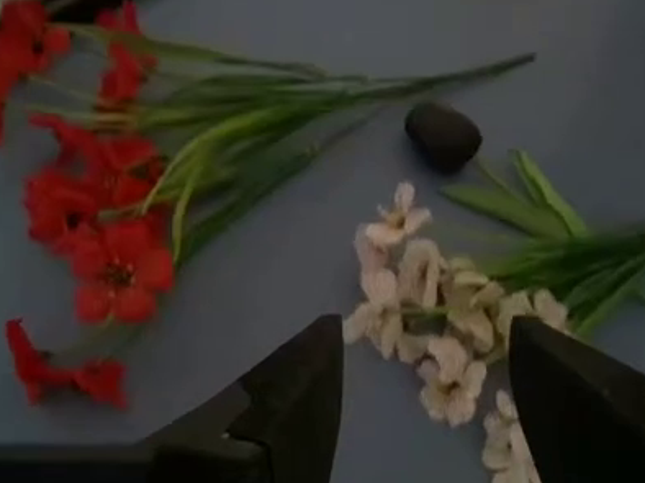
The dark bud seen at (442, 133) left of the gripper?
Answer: nope
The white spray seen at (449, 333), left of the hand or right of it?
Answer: right
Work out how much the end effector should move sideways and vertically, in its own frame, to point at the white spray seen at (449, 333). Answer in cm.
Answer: right by 1.9 centimeters / down by 6.4 centimeters
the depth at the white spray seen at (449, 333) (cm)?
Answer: 24.7 centimeters
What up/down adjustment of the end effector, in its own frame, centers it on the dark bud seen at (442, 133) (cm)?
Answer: up by 1.5 centimeters
